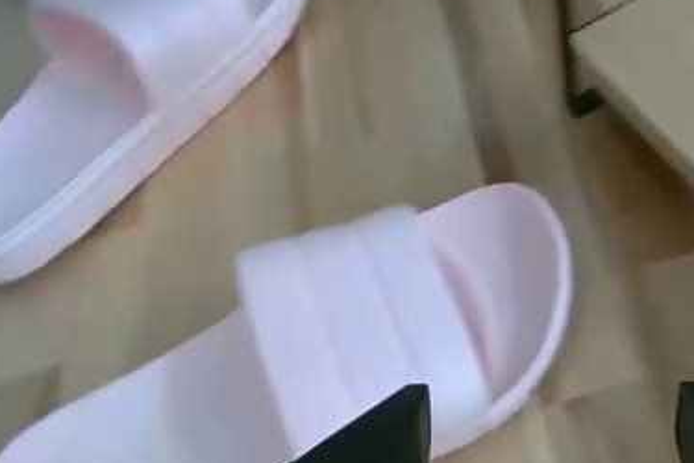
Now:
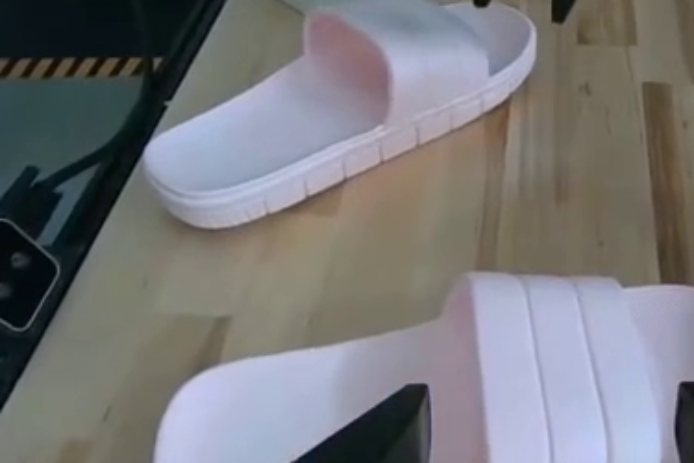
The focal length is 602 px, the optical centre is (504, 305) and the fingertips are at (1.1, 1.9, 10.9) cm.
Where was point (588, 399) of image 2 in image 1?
[388, 344]
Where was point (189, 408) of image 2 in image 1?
out of view
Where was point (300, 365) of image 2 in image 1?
[121, 396]
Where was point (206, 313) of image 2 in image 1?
[33, 370]
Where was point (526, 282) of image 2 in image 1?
[301, 242]
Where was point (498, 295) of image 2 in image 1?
[269, 267]
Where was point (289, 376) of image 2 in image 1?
[112, 410]
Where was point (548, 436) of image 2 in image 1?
[348, 391]
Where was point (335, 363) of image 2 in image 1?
[154, 384]
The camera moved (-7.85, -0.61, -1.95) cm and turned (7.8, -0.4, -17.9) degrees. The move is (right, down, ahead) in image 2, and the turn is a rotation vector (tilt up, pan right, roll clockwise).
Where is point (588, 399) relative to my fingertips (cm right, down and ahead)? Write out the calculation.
In image 1: (388, 344)
Lens distortion: small
With the camera's turn undone = (388, 344) rotated by (-7.8, 0.4, 17.9) degrees = (371, 388)
Parallax in x = 371 - 588 = -217 px
Pixels from centre = 371 - 504 = -133 px
Depth = (focal length × move right - pixels from centre × move ahead) / parallax = (602 × (-7.85) - (-133) × (-1.95)) / (-217) = (-4725.7 - 259.35) / (-217) = -4985.05 / (-217) = 23.0 cm
Right of the camera = (x - centre x) × depth / focal length = (588 - 504) × 23.0 / 602 = 3.2 cm
Down from the camera = (y - centre y) × depth / focal length = (399 - 305) × 23.0 / 602 = 3.6 cm
Offset = (right, down, depth) - fingertips = (3.2, 3.6, 23.0) - (1.1, 1.9, 10.9) = (2.1, 1.7, 12.1) cm
Between the fingers? no
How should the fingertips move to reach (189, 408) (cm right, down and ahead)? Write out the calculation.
In image 1: out of view, so can't triangulate
Depth ≈ 24.5 cm
Right of the camera = (x - centre x) × depth / focal length = (189 - 504) × 24.5 / 602 = -12.8 cm
Down from the camera = (y - centre y) × depth / focal length = (408 - 305) × 24.5 / 602 = 4.2 cm
Offset = (right, down, depth) - fingertips = (-12.8, 4.2, 24.5) - (1.1, 1.9, 10.9) = (-13.9, 2.3, 13.6) cm
Between the fingers? no
